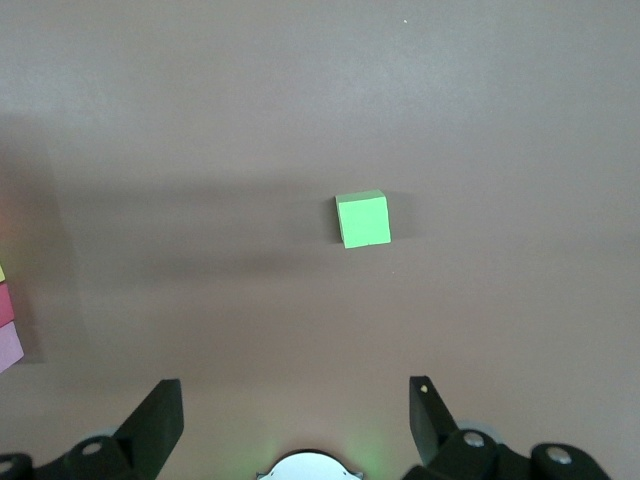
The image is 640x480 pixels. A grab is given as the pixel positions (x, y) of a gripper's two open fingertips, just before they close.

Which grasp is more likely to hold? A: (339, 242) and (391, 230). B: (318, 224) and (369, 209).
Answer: A

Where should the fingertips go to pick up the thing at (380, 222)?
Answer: [[333, 221], [392, 212]]

